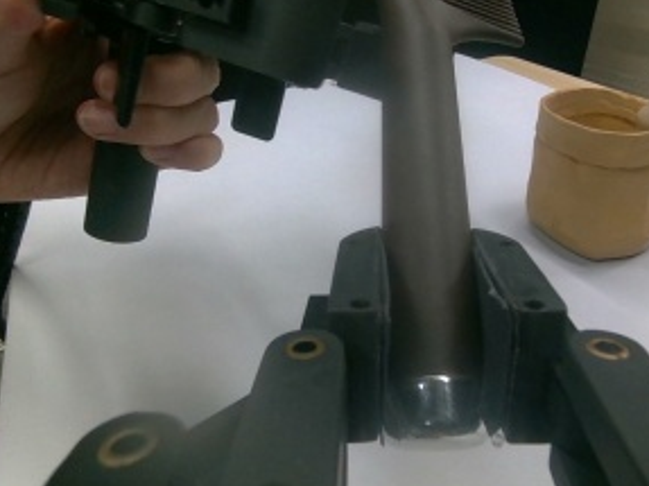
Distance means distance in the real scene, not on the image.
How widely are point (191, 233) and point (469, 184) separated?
0.20 meters

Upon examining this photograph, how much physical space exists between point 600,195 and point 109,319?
0.28 meters

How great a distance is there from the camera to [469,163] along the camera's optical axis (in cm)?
38.1

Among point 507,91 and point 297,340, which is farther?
point 507,91

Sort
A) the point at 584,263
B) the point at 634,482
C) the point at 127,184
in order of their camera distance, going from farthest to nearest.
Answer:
the point at 584,263 > the point at 127,184 > the point at 634,482

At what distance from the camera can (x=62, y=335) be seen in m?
0.28

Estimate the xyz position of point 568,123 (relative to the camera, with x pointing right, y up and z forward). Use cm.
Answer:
(13.0, 6.4, 24.7)

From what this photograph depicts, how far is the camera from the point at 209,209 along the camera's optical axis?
0.37 metres

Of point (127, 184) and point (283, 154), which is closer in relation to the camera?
point (127, 184)

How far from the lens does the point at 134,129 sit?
0.670 feet

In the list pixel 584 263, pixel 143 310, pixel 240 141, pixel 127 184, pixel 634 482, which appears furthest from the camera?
pixel 240 141

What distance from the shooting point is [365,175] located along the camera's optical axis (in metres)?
0.39

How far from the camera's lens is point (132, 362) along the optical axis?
0.847ft

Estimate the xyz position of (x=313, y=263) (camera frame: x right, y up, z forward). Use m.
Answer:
(-0.006, -0.012, 0.304)

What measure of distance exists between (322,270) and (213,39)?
0.19 meters

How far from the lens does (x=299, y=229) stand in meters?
0.34

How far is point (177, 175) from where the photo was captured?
0.43 m

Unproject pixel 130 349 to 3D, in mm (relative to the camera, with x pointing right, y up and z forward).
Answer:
(-99, -55, 266)

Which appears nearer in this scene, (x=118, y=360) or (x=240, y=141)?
(x=118, y=360)

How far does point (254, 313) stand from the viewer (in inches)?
10.87

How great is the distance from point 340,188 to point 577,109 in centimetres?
17.3

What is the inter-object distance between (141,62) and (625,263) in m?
0.26

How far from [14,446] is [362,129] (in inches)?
13.54
